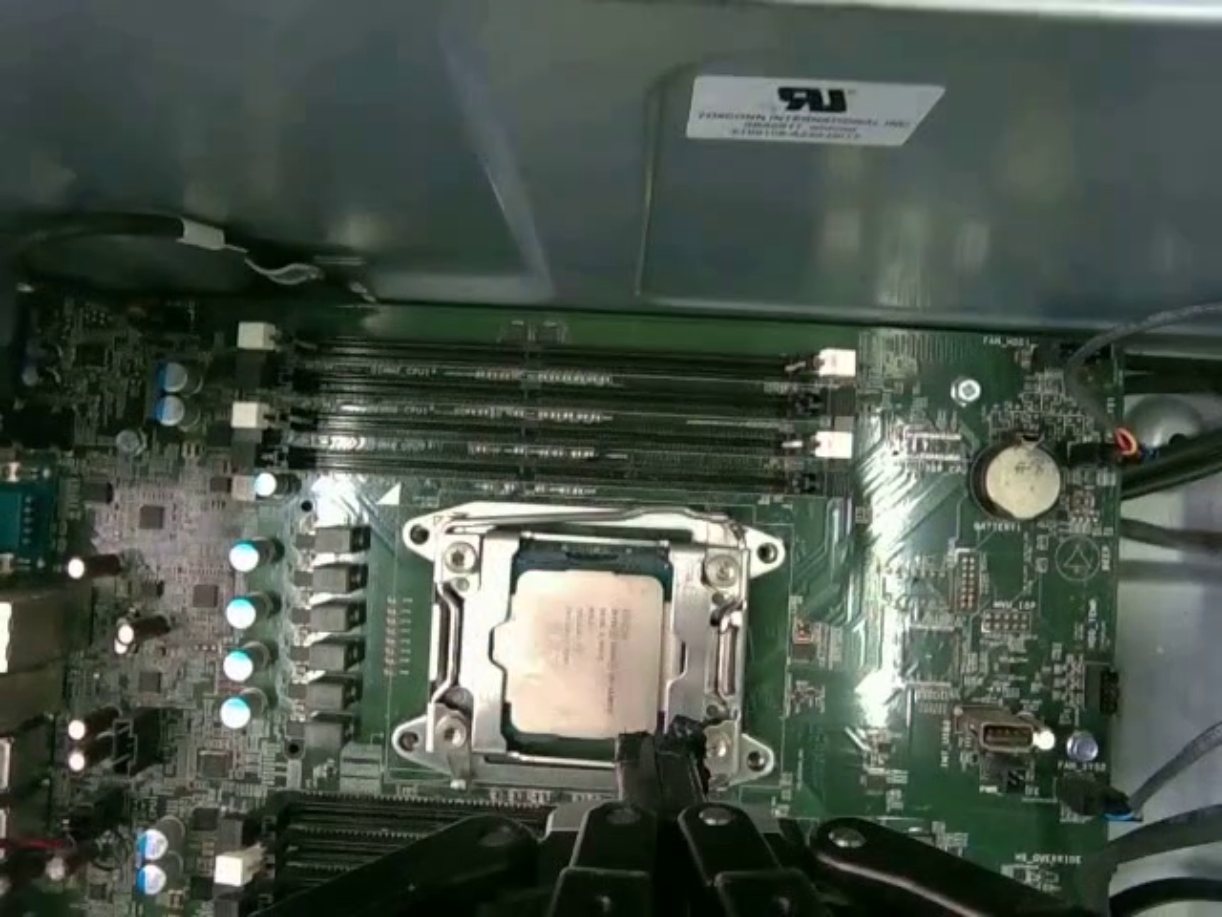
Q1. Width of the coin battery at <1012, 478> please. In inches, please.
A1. About 0.9 inches.

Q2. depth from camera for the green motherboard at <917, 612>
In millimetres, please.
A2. About 207 millimetres.

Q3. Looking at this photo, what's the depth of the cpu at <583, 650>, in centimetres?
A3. About 20.0 centimetres.

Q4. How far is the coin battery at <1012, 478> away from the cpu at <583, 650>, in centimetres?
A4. About 12.4 centimetres.

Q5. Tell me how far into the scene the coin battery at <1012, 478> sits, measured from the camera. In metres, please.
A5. About 0.202 metres.

